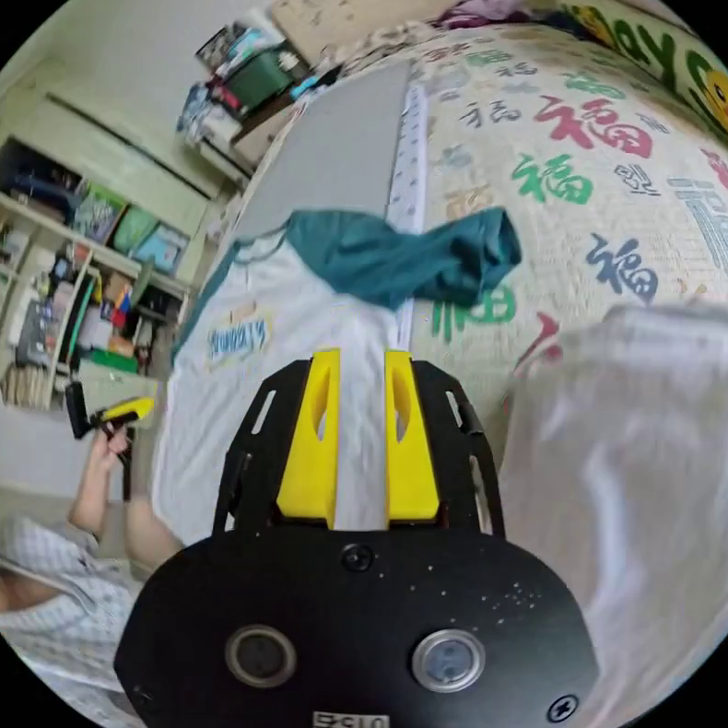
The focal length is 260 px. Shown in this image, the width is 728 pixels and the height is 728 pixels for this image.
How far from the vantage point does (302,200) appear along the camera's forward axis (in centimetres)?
53.1

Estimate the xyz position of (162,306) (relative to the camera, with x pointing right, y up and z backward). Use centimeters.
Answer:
(-187.7, 52.9, -195.0)

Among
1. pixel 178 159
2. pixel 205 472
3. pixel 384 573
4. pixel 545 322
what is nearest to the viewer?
pixel 384 573

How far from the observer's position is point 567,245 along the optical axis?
0.25m

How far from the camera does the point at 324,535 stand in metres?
0.05

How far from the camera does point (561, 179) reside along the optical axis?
0.856ft

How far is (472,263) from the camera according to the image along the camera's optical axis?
28.6cm

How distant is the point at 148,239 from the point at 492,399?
9.878 feet

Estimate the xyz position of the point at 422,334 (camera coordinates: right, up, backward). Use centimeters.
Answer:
(7.5, 3.8, -32.6)

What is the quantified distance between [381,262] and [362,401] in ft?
0.63

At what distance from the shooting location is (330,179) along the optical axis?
1.663 ft

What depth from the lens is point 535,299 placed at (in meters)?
0.26

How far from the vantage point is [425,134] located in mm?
424

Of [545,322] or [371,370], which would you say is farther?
[371,370]

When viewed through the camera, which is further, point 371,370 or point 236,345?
point 236,345

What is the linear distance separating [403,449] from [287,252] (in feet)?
1.66

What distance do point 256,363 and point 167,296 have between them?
235.0 centimetres

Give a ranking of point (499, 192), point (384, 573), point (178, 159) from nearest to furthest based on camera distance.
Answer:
point (384, 573) < point (499, 192) < point (178, 159)

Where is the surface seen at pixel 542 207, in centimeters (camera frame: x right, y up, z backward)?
(25.1, 21.5, -27.3)

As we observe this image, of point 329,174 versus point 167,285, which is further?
point 167,285

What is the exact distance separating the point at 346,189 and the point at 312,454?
552mm

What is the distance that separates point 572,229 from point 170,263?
304.8 cm

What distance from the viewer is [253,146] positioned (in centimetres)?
138.2
